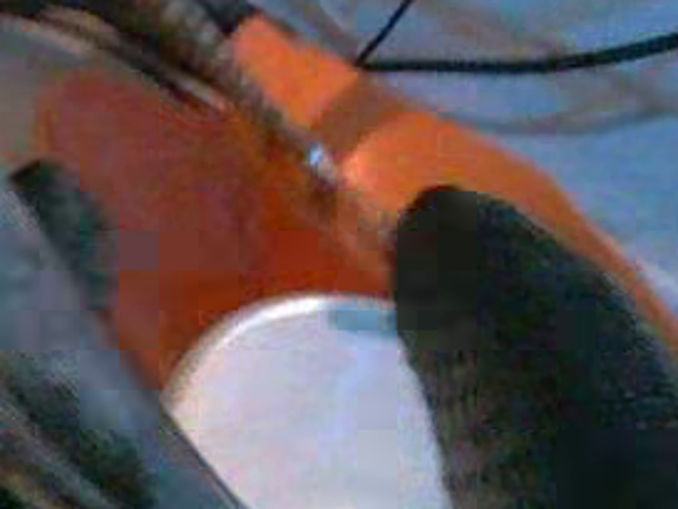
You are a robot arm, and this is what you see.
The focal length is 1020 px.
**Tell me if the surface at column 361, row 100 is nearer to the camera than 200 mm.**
No

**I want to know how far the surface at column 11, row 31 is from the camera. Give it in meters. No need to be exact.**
About 0.35 m

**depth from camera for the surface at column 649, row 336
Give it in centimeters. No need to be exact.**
About 8 cm

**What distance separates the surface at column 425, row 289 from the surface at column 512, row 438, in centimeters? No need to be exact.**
About 2 cm

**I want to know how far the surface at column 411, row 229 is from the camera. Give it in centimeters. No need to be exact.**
About 10 cm

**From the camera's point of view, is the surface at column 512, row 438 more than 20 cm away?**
No

